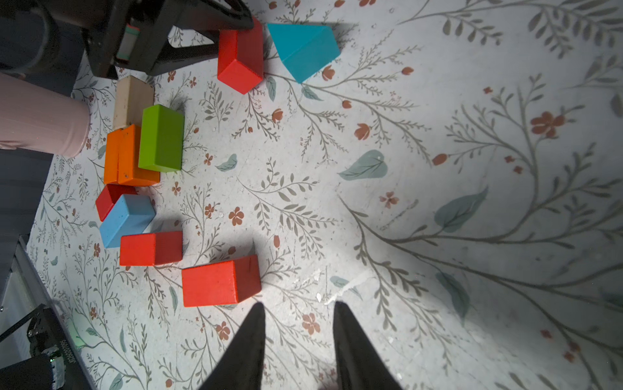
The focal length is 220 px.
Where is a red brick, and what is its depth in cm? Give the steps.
Location: (221, 284)
Edge pixels: (182, 292), (260, 275)
Size in the image = sqrt((260 - 182)^2 + (292 - 275)^2) = 80 px
True size: about 6.5 cm
Distance = focal length * true size / size in the image = 220 * 6.5 / 80 = 17.9 cm
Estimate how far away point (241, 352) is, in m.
0.067
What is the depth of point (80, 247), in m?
0.326
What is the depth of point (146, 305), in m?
0.246
